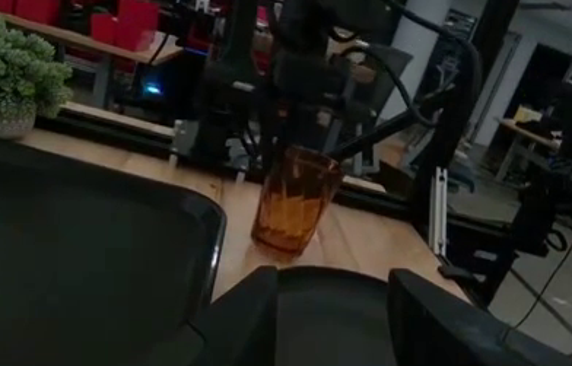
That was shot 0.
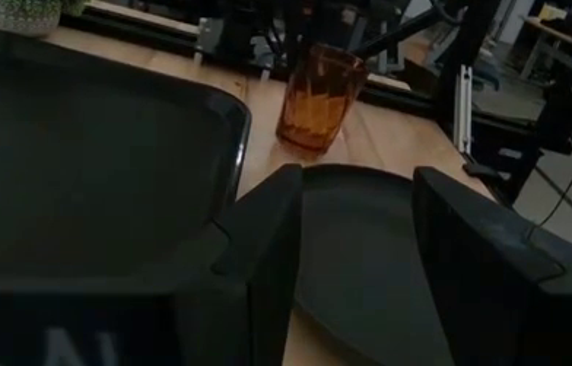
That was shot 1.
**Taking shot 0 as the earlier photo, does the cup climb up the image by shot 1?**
Yes.

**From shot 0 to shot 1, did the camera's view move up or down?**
Down.

